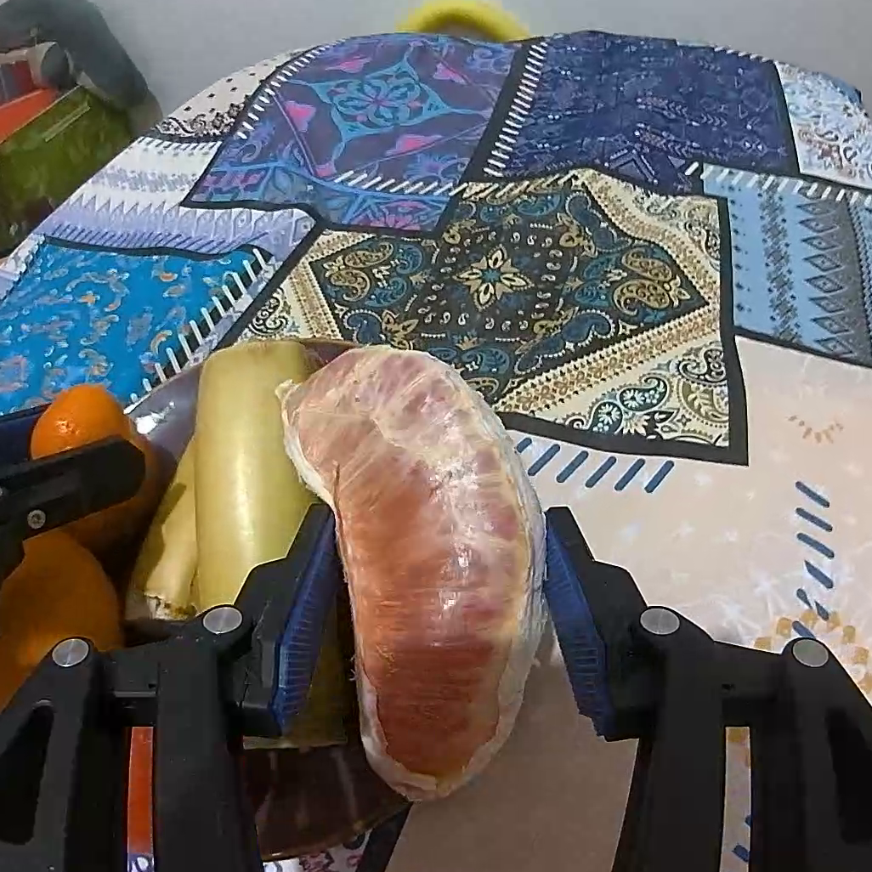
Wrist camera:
- measured depth of the peeled pomelo segment seen at 417,469: 10.9 centimetres.
- the peeled pomelo segment seen at 417,469 breadth: 4.2 centimetres.
